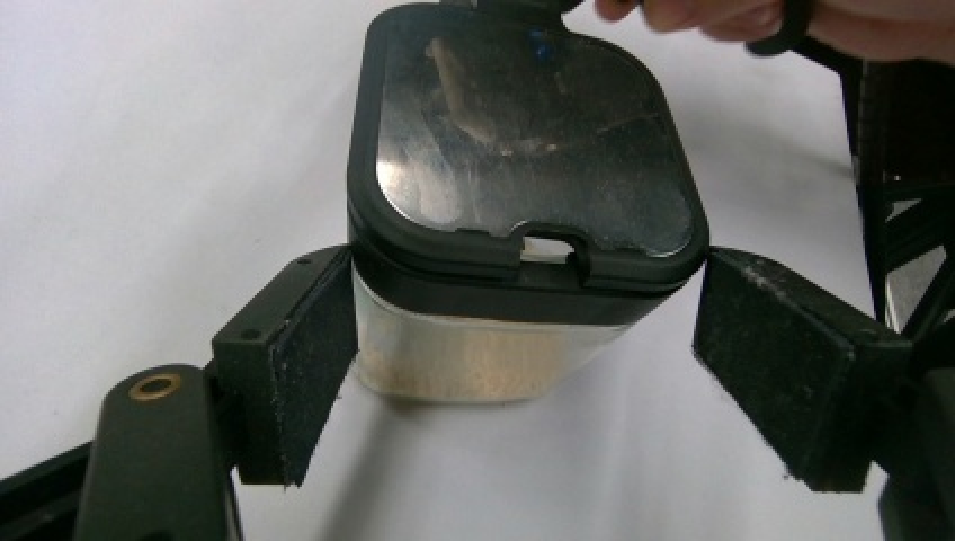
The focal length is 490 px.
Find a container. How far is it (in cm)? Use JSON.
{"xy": [528, 233], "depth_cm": 8.4}
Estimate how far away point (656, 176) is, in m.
0.096
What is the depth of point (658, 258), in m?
0.088
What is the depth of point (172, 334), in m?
0.149
